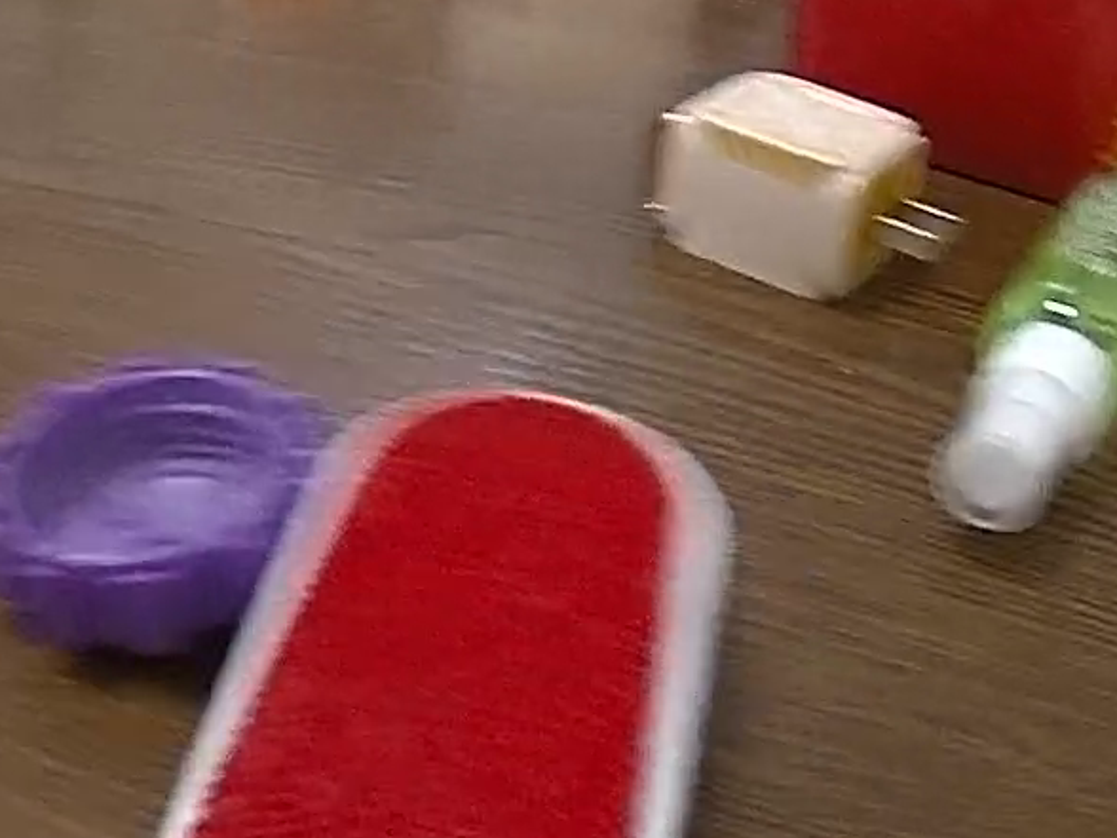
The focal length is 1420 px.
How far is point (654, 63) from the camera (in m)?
0.385
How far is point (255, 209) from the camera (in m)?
0.300
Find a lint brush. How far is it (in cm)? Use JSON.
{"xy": [420, 797], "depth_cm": 14.9}
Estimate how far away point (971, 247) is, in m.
0.319
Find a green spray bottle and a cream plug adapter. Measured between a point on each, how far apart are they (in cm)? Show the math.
Green spray bottle: at (1076, 341), depth: about 23.8 cm
Cream plug adapter: at (791, 183), depth: about 27.6 cm
Difference in the image plane: about 6.0 cm
Depth difference = 27.6 - 23.8 = 3.8 cm
Distance = sqrt(difference in the image plane^2 + depth difference^2) = sqrt(6.0^2 + 3.8^2) = 7.1 cm
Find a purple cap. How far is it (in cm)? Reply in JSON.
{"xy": [130, 531], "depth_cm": 19.6}
